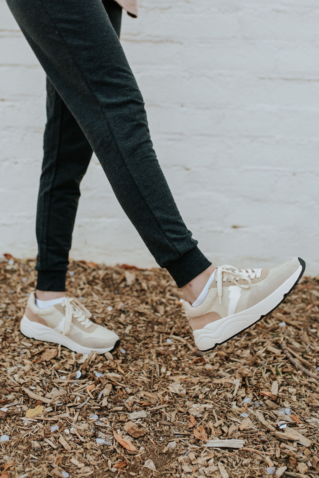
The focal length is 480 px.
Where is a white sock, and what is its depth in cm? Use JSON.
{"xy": [204, 291], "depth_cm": 100.5}
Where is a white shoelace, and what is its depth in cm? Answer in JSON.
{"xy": [235, 277], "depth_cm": 102.9}
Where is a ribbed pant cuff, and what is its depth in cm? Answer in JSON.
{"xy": [188, 266], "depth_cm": 97.9}
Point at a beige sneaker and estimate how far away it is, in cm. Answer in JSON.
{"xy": [240, 300], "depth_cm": 100.4}
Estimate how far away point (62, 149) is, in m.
1.17
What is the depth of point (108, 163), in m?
0.94
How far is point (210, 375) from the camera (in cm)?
114.4
